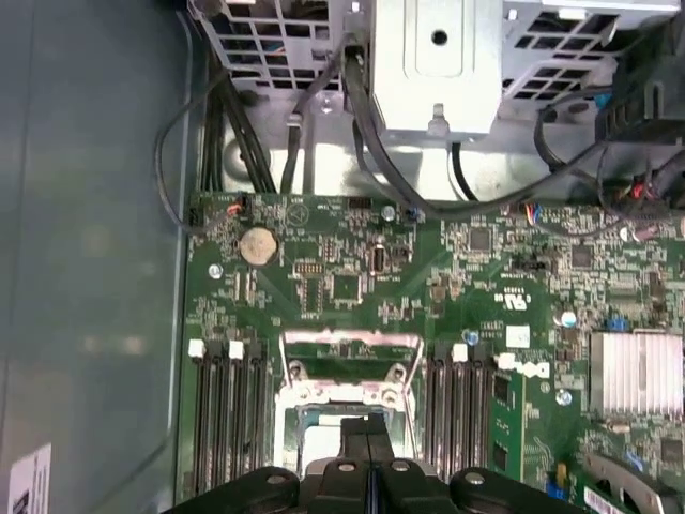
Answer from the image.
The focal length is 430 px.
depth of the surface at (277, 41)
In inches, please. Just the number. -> 7.8
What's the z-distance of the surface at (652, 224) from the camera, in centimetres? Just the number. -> 23.7
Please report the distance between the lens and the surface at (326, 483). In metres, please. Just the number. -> 0.096
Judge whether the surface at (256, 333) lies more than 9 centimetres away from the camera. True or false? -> true
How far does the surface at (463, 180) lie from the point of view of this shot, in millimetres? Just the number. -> 241
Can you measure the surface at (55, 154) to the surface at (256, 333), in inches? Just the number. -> 5.5
